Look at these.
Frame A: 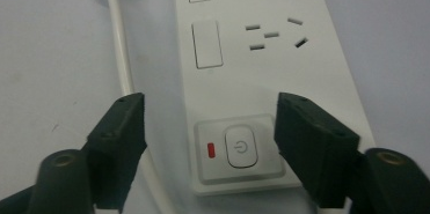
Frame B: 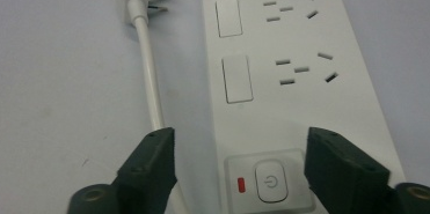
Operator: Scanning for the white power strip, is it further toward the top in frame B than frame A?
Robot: No
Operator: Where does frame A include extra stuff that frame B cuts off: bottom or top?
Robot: Bottom
